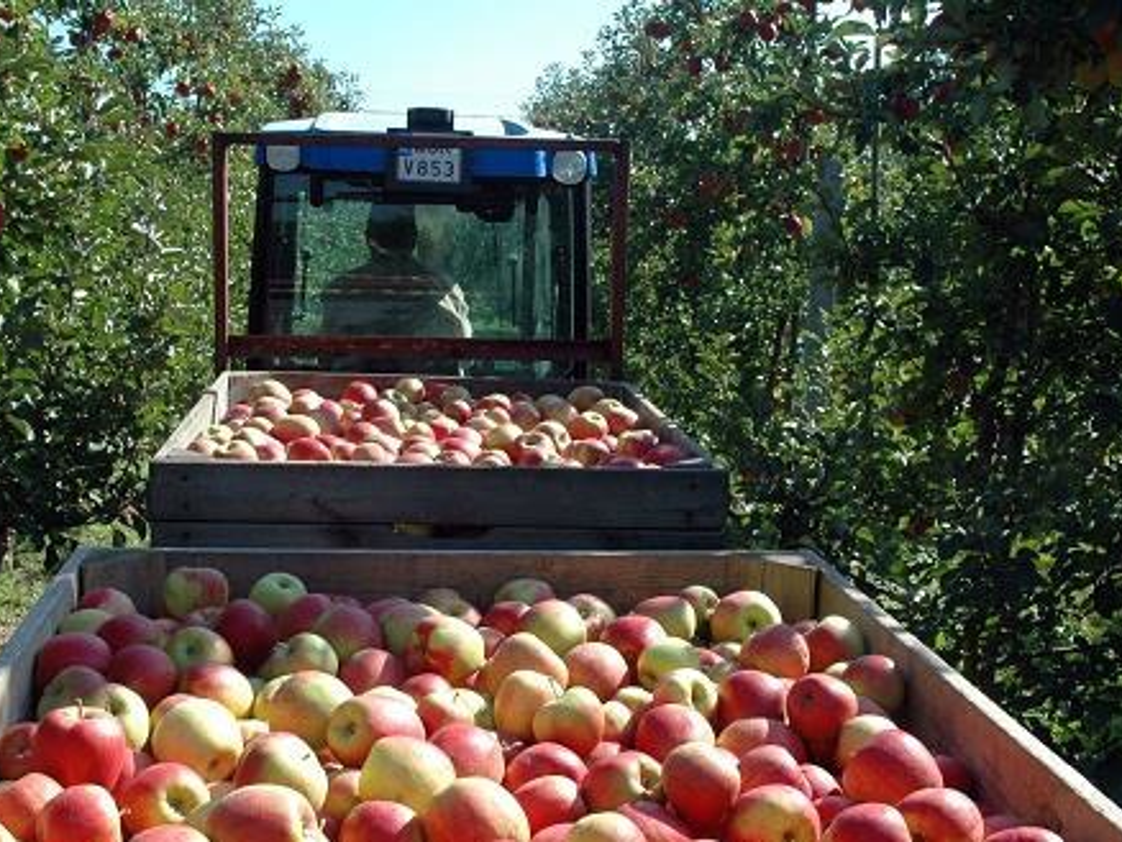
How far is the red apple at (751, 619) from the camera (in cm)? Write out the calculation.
Opposite edges: (710, 634), (776, 603)
True size: about 13.4 cm
Size in pixels = sqrt((776 - 710)^2 + (634 - 603)^2) = 73 px
Focal length: about 1600 px
Distance = focal length * true size / size in pixels = 1600 * 13.4 / 73 = 293.7 cm
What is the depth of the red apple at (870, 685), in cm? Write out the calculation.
Opposite edges: (843, 677), (904, 677)
True size: about 9.8 cm
Size in pixels = 904 - 843 = 61 px
Distance = focal length * true size / size in pixels = 1600 * 9.8 / 61 = 257.0 cm
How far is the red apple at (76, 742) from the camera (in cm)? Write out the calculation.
Opposite edges: (30, 751), (133, 751)
True size: about 14.0 cm
Size in pixels = 133 - 30 = 103 px
Distance = focal length * true size / size in pixels = 1600 * 14.0 / 103 = 217.5 cm
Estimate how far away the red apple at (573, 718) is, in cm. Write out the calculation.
Opposite edges: (531, 722), (606, 721)
True size: about 11.3 cm
Size in pixels = sqrt((606 - 531)^2 + (722 - 721)^2) = 75 px
Distance = focal length * true size / size in pixels = 1600 * 11.3 / 75 = 241.1 cm
